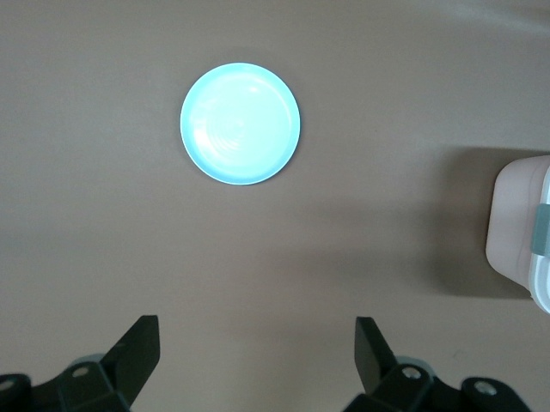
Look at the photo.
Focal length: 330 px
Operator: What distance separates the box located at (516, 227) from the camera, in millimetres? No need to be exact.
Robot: 478
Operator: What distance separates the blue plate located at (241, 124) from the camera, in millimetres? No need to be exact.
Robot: 529
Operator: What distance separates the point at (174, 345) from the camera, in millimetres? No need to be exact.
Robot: 572
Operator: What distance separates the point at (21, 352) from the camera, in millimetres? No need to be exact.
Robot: 565
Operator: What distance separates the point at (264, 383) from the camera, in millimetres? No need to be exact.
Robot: 585
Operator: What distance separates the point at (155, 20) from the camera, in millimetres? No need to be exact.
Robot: 511
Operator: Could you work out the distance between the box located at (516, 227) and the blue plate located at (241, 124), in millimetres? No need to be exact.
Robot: 439
